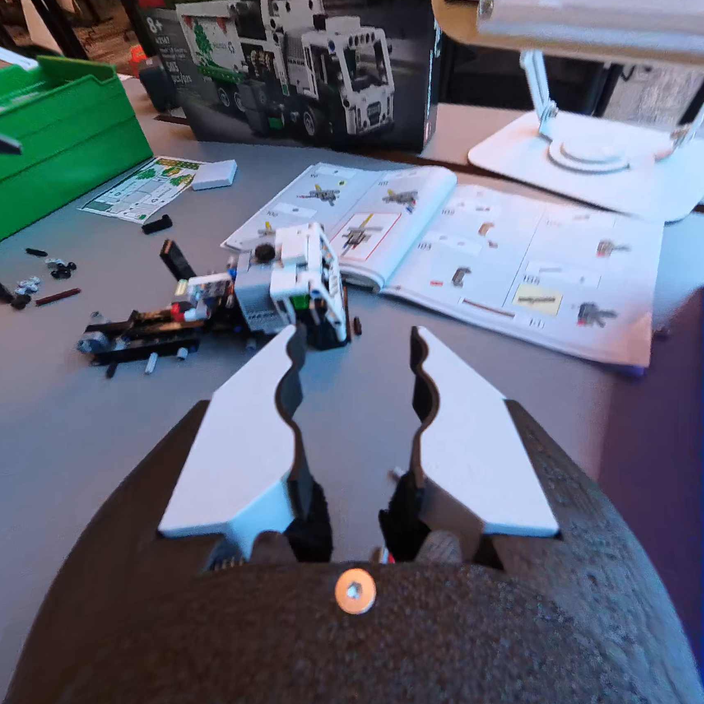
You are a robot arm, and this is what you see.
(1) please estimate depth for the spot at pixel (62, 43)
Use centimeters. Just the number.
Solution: 305.8
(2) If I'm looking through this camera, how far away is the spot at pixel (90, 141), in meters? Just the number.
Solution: 0.446
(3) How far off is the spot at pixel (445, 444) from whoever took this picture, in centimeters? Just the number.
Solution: 7.7
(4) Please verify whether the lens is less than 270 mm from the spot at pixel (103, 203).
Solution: No.
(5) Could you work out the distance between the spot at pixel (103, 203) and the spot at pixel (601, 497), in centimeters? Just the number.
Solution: 57.4
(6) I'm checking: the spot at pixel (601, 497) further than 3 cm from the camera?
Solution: Yes.
